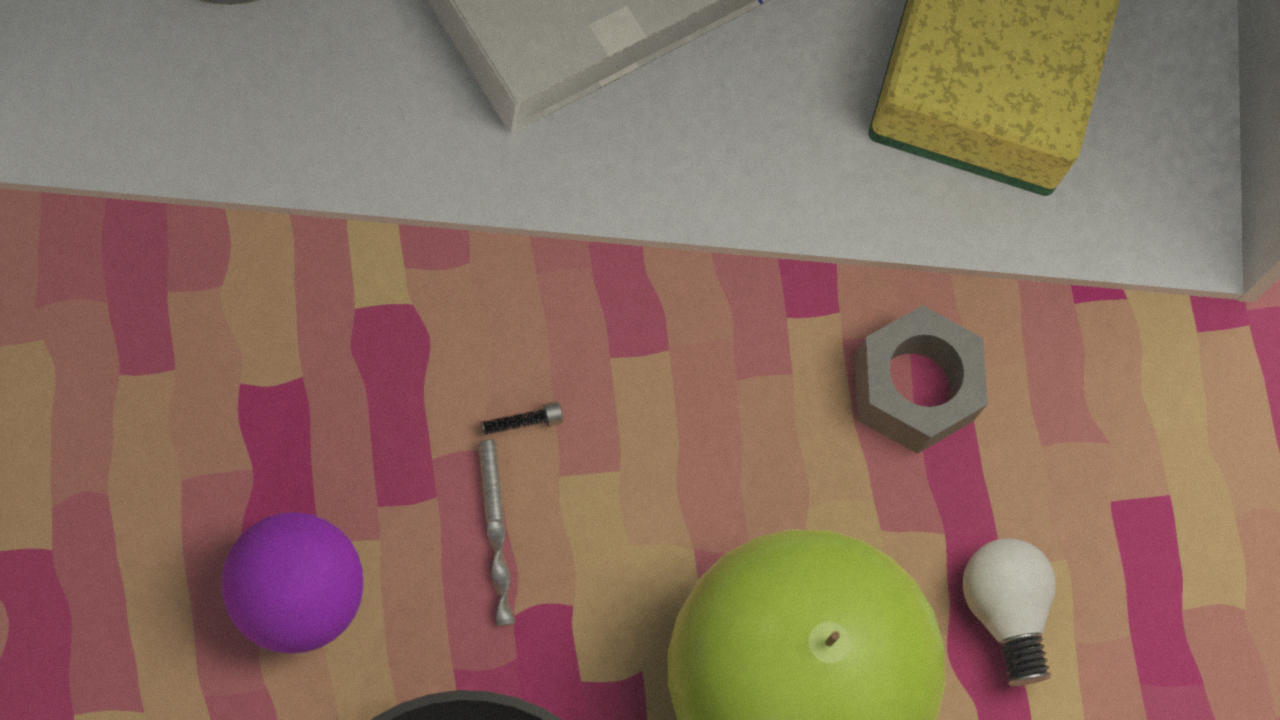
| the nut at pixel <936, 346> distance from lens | 0.830 metres |
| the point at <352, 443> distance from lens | 0.811 metres |
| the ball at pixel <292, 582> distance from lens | 0.753 metres |
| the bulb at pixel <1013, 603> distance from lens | 0.792 metres |
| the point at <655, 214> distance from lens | 0.840 metres |
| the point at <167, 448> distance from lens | 0.804 metres |
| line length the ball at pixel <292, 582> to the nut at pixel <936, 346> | 0.225 metres |
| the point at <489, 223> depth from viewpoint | 0.833 metres |
